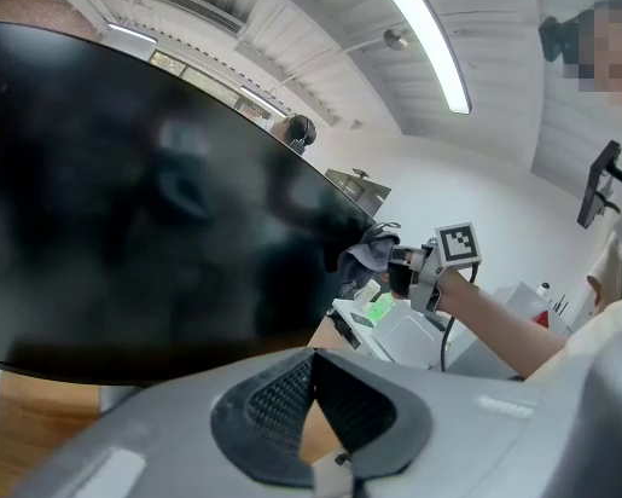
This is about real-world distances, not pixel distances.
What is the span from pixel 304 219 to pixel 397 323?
0.737m

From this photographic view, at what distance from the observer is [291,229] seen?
21.8cm

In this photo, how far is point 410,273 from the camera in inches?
12.42

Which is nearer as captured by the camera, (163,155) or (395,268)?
(163,155)

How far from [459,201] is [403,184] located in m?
0.689

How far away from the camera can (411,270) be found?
1.017 ft

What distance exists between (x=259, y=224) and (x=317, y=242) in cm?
9.2

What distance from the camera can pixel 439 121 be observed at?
1.753 meters

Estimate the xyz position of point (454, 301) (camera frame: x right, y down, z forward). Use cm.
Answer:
(23.6, 8.3, 24.9)

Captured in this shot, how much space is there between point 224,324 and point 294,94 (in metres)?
3.922

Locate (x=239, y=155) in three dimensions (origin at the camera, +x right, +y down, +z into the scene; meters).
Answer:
(-0.063, -0.085, 0.149)

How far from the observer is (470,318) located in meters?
0.231

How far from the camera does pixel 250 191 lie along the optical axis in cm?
17.0

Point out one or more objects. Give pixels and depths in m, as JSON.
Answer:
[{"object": "cloth", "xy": [372, 249], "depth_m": 0.310}]

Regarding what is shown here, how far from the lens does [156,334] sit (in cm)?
15.2

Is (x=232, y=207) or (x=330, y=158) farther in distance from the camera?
(x=330, y=158)

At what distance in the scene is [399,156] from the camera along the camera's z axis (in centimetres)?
221.0

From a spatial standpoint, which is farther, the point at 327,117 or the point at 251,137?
the point at 327,117
